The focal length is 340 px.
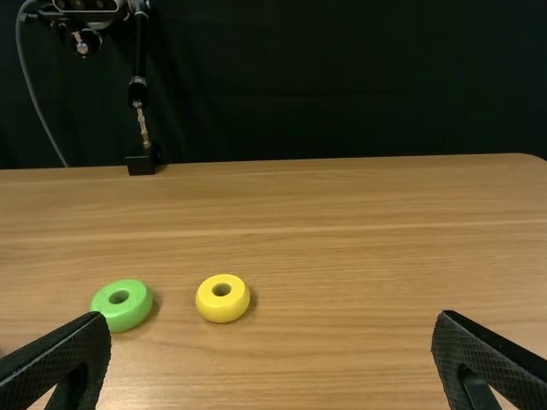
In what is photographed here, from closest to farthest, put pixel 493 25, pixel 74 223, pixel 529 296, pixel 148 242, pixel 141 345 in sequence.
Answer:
1. pixel 141 345
2. pixel 529 296
3. pixel 148 242
4. pixel 74 223
5. pixel 493 25

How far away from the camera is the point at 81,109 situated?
68.1 centimetres

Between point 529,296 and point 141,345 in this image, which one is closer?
point 141,345

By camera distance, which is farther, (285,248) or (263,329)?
(285,248)

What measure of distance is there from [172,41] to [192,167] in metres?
0.25

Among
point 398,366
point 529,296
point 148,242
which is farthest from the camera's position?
point 148,242

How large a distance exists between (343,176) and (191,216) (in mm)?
255

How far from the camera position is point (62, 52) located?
626 millimetres

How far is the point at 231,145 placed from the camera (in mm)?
735

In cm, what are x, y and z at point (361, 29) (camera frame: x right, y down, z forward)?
(16.2, -32.4, 62.0)

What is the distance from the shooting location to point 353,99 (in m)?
0.68

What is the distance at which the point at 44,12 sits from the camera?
0.44 meters

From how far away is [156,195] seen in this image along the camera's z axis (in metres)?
0.52

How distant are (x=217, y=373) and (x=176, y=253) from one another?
0.548ft

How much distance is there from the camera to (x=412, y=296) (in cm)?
32.0

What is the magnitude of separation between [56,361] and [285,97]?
66.4cm

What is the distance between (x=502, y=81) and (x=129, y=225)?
73.0cm

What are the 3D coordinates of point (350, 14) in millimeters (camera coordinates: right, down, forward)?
(139, -345, 608)

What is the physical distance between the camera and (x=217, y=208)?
0.48 metres

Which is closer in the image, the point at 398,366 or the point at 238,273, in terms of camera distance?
the point at 398,366

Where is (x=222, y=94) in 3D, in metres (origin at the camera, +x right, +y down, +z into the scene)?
(-0.104, -0.225, 0.682)

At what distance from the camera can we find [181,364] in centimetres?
26.3

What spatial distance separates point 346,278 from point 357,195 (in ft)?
0.61
